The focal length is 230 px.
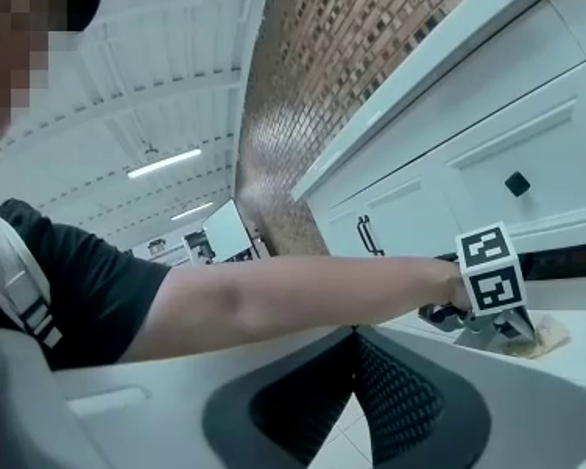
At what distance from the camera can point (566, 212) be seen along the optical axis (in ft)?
0.594

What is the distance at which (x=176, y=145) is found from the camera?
4064 mm

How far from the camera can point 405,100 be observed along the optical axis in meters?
0.337

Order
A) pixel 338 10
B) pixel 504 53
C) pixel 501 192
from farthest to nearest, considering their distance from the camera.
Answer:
pixel 338 10 > pixel 501 192 > pixel 504 53

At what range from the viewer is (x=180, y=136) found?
12.510 feet

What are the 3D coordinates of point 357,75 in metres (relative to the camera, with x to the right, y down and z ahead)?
(0.300, -0.824, 1.025)

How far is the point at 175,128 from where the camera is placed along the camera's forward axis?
3558mm

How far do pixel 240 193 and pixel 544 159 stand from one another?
202.28 inches

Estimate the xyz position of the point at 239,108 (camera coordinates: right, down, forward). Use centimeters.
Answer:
(-85.2, -180.9, 322.8)

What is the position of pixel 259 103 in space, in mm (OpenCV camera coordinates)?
(-440, -1485, 2526)

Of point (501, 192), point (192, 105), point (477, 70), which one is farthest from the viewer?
point (192, 105)

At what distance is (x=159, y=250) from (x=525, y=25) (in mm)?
6606

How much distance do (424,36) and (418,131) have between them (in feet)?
2.117

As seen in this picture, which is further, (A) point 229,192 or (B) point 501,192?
(A) point 229,192

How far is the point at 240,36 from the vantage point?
222.2cm

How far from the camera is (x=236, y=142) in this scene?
4.234 meters

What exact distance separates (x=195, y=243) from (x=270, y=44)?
5.054 metres

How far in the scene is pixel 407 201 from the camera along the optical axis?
0.461 m

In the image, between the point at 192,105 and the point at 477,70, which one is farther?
the point at 192,105

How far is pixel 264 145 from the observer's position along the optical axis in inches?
113.69

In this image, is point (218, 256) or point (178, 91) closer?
point (178, 91)

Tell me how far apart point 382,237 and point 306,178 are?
36.0 centimetres

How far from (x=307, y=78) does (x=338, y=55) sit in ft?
1.372
